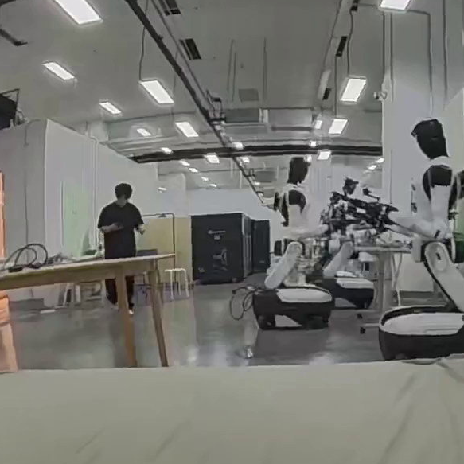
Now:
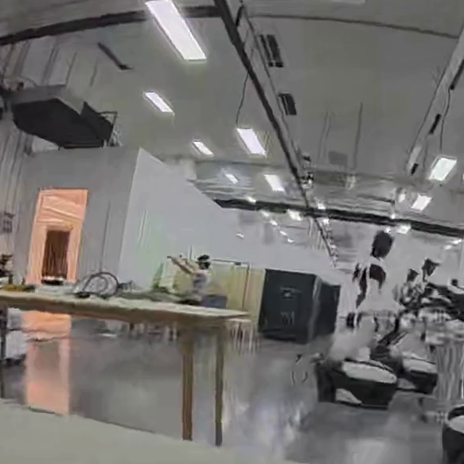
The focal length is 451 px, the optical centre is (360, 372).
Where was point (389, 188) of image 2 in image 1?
[304, 116]
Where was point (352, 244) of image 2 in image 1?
[275, 178]
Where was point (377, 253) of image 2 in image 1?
[294, 178]
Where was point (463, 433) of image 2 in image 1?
[396, 334]
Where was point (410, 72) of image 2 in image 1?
[309, 0]
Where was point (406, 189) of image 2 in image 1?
[321, 115]
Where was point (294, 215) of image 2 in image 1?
[212, 158]
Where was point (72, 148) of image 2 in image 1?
out of view
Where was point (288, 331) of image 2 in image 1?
[223, 273]
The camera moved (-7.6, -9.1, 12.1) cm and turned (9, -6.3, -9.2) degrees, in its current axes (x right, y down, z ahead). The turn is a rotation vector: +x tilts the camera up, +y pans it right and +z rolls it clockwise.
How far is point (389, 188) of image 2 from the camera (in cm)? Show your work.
Same point in image 1: (304, 116)
Lens distortion: too large to triangulate
Estimated depth ≈ 820.0 cm
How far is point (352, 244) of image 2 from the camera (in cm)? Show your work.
Same point in image 1: (275, 178)
Lens distortion: too large to triangulate
Estimated depth ≈ 806.6 cm
